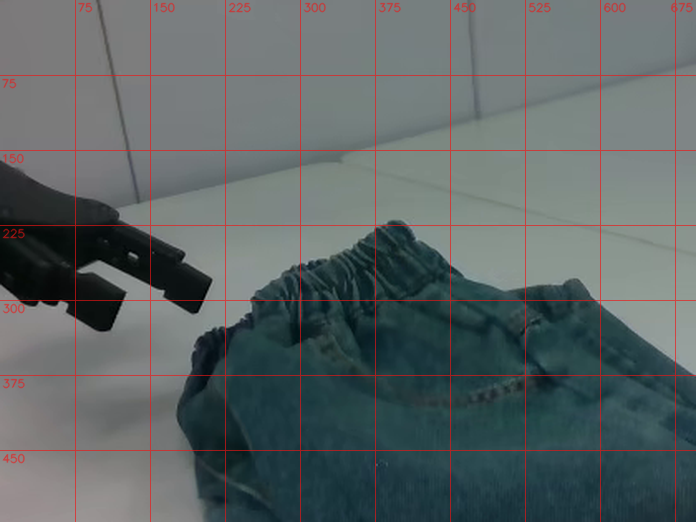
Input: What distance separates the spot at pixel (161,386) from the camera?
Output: The depth is 55.1 centimeters.
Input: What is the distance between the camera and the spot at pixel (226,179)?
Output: About 96.3 centimeters.
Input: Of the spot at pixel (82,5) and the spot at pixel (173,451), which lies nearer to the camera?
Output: It's the spot at pixel (173,451).
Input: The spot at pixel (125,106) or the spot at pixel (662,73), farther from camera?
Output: The spot at pixel (662,73) is the more distant one.
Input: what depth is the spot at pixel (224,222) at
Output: Estimated at 84.0 centimeters.
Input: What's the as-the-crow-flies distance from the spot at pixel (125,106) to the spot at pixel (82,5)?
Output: Around 9.1 centimeters, point to point.
